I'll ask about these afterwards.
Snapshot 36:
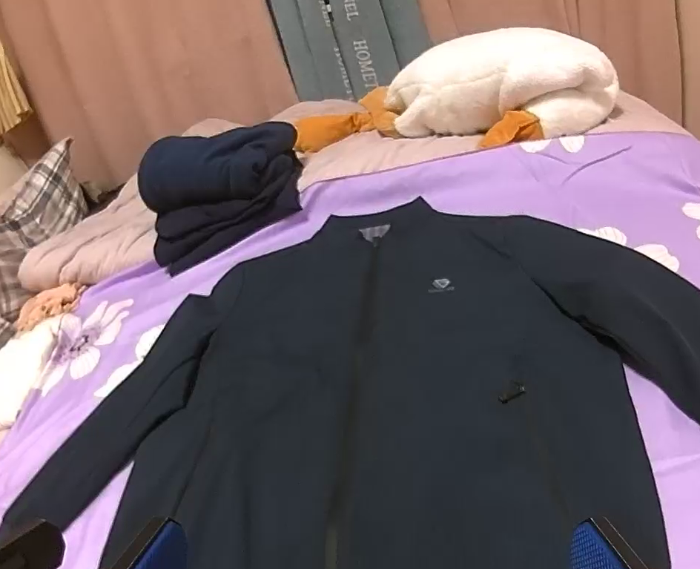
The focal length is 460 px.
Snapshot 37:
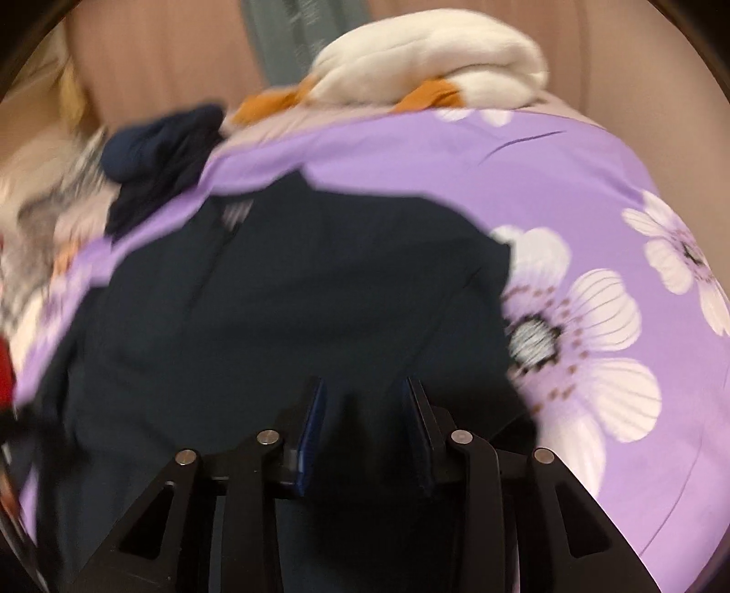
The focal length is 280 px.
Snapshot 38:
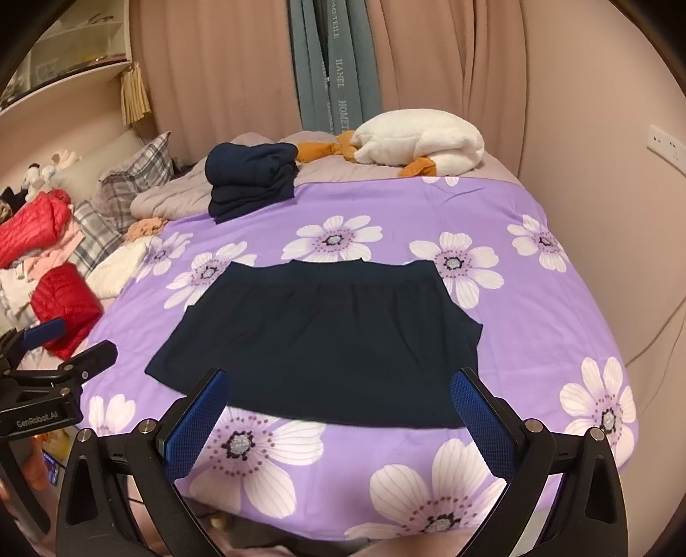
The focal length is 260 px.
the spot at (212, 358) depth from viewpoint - 40cm.
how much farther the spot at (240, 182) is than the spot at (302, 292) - 29cm.
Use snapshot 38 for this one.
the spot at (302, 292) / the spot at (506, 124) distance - 152cm.
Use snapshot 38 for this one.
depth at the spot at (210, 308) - 49cm.
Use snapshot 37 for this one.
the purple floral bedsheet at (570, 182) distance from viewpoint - 28cm.
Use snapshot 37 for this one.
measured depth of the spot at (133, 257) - 32cm.
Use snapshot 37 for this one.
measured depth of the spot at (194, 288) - 24cm.
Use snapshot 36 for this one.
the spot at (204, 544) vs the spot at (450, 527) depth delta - 4cm.
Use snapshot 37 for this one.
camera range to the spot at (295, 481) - 6cm.
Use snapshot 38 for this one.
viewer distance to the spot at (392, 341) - 39cm.
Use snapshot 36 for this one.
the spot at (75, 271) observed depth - 98cm.
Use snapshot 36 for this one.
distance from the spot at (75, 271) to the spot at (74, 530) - 75cm.
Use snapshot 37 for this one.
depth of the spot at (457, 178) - 31cm.
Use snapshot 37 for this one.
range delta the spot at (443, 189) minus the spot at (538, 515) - 26cm.
